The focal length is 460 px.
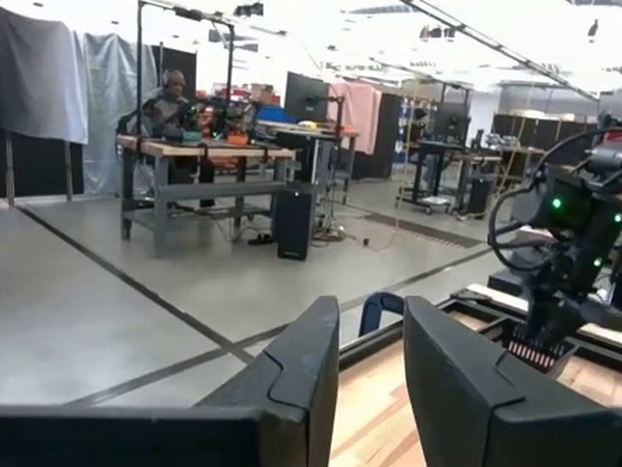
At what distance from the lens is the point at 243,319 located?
2.780 m

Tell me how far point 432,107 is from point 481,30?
1.030m

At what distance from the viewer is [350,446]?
0.457 meters

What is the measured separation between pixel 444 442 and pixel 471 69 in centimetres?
617.0

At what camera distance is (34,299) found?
2.783 metres

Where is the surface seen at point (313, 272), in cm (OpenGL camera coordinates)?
(2.2, -32.0, -369.4)

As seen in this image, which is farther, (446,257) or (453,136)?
(453,136)

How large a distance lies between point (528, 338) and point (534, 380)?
0.620 metres

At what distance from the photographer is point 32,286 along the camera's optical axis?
116.58 inches

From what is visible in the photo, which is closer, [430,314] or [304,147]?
[430,314]

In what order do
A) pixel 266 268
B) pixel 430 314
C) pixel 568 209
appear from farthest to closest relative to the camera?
pixel 266 268 > pixel 568 209 > pixel 430 314

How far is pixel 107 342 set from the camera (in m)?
2.361

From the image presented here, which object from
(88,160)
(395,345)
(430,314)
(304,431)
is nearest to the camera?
(304,431)

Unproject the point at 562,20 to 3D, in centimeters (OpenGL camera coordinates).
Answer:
(284.7, 241.0, -498.3)

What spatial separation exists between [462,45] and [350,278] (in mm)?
3569

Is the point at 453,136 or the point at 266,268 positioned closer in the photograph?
the point at 266,268

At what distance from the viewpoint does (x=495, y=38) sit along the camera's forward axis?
5.301 meters

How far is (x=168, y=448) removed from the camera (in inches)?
1.36

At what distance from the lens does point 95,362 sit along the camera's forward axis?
2176 mm

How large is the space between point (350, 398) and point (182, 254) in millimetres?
3495

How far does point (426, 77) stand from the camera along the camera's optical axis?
222.99 inches

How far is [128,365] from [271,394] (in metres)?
2.372

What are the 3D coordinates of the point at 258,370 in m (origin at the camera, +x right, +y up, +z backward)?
(-0.008, -0.021, -0.068)
